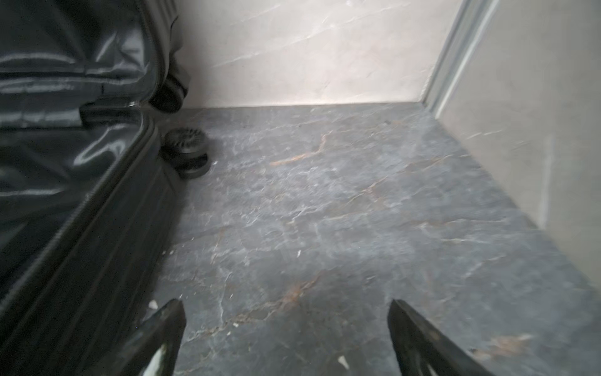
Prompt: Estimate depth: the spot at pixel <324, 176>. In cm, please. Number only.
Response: 28.1

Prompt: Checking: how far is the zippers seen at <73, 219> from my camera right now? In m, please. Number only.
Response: 0.120

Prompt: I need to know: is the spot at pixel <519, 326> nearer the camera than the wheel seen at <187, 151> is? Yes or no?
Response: Yes.

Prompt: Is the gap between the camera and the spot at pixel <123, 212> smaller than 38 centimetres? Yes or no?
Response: Yes.

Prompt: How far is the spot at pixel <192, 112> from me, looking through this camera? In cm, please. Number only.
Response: 39.9

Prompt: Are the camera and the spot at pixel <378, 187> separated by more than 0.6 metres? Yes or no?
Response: No.

